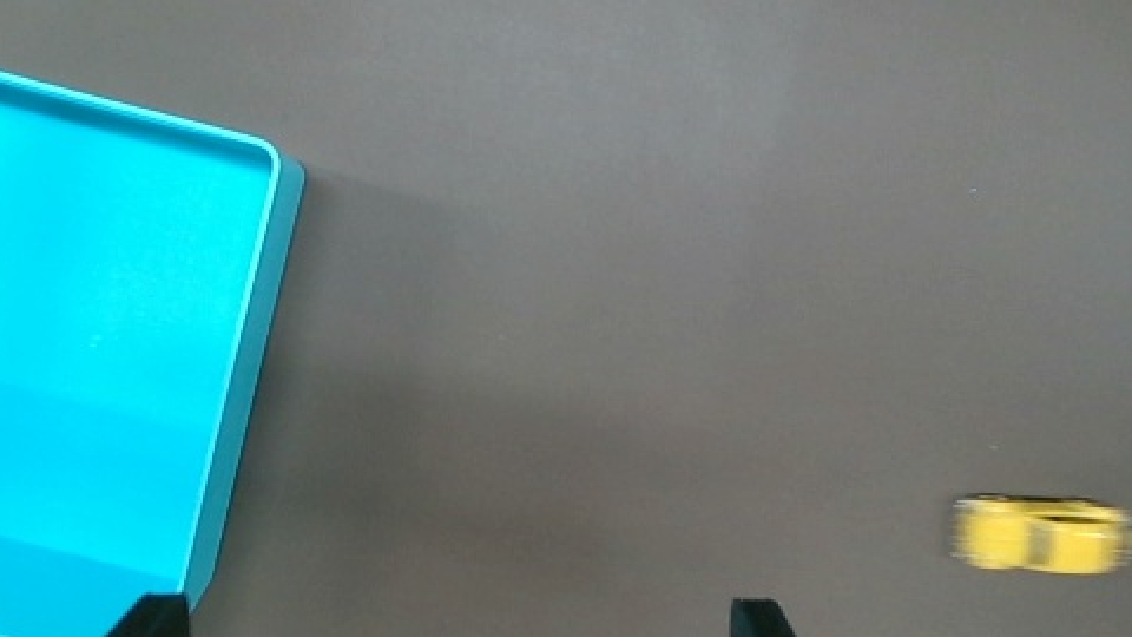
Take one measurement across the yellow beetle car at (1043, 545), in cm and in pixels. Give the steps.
Real size ≈ 5.3 cm
Endpoints: (1042, 573), (1046, 497)
Size in pixels = √((1046 − 1042)² + (573 − 497)²) = 76 px
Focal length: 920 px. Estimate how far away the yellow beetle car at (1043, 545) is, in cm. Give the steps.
Distance = focal length × real size / size in pixels = 920 × 5.3 / 76 = 64.2 cm
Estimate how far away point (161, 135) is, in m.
0.587
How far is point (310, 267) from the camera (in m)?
0.600
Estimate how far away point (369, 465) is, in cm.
61.6
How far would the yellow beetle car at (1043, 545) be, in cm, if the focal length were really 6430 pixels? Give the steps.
Distance = focal length × real size / size in pixels = 6430 × 5.3 / 76 = 448.4 cm
